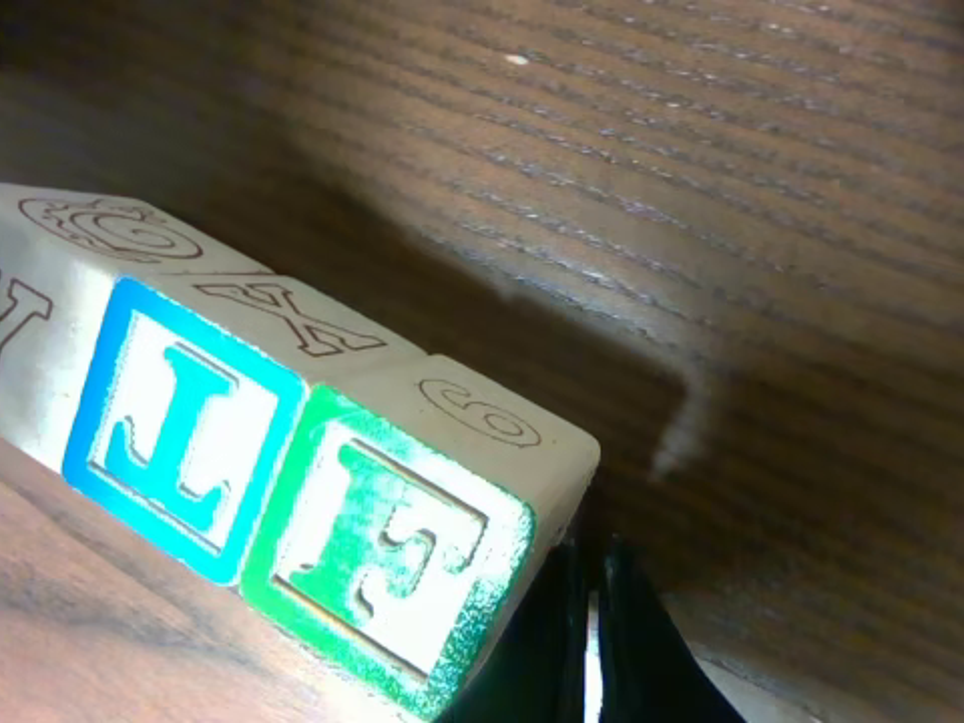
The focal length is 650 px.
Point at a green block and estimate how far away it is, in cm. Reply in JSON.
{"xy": [392, 543], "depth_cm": 7.1}
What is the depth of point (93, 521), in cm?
12.3
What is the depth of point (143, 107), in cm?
11.0
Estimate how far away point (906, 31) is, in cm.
8.0
